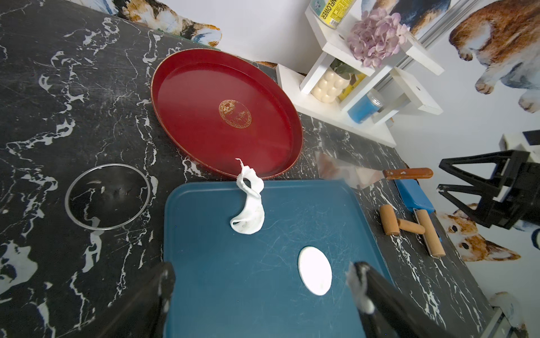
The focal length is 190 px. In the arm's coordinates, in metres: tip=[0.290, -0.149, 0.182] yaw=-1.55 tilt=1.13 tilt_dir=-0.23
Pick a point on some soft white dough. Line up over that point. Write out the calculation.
Soft white dough: at (314, 264)
Where the gripper would land: (196, 290)
Offset right in the image: about 0.176 m
Offset up in the image: about 0.035 m
Image right, in the arm's axes = (cos(yaw), sin(yaw)) = (cos(-1.55), sin(-1.55)) = (0.021, -1.000)
Image up, in the arm's axes = (-sin(yaw), cos(yaw)) = (1.000, 0.021)
Move = offset right * image right + offset up * image up = 0.176 * (0.021, -1.000) + 0.035 * (1.000, 0.021) = (0.039, -0.175) m
Target = tip + move = (0.290, -0.149) + (0.039, -0.175) = (0.329, -0.324) m
Length of the move = sqrt(0.039^2 + (-0.175)^2) = 0.179 m
Lined up before the move (within 0.02 m)? 0.179 >= 0.02, so no
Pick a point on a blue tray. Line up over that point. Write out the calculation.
Blue tray: at (240, 293)
Where the gripper would land: (196, 290)
Offset right in the image: about 0.055 m
Offset up in the image: about -0.003 m
Image right, in the arm's axes = (cos(yaw), sin(yaw)) = (cos(-1.55), sin(-1.55)) = (0.021, -1.000)
Image up, in the arm's axes = (-sin(yaw), cos(yaw)) = (1.000, 0.021)
Move = offset right * image right + offset up * image up = 0.055 * (0.021, -1.000) + (-0.003) * (1.000, 0.021) = (-0.002, -0.055) m
Target = tip + move = (0.290, -0.149) + (-0.002, -0.055) = (0.288, -0.204) m
Length of the move = sqrt((-0.002)^2 + (-0.055)^2) = 0.055 m
Lined up before the move (within 0.02 m)? 0.055 >= 0.02, so no
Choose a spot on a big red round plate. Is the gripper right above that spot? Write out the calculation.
Big red round plate: at (227, 115)
Where the gripper would land: (196, 290)
Offset right in the image: about 0.007 m
Offset up in the image: about 0.278 m
Image right, in the arm's axes = (cos(yaw), sin(yaw)) = (cos(-1.55), sin(-1.55)) = (0.021, -1.000)
Image up, in the arm's axes = (-sin(yaw), cos(yaw)) = (1.000, 0.021)
Move = offset right * image right + offset up * image up = 0.007 * (0.021, -1.000) + 0.278 * (1.000, 0.021) = (0.278, -0.001) m
Target = tip + move = (0.290, -0.149) + (0.278, -0.001) = (0.568, -0.150) m
Length of the move = sqrt(0.278^2 + (-0.001)^2) = 0.278 m
Lined up (within 0.02 m)? 0.278 >= 0.02, so no
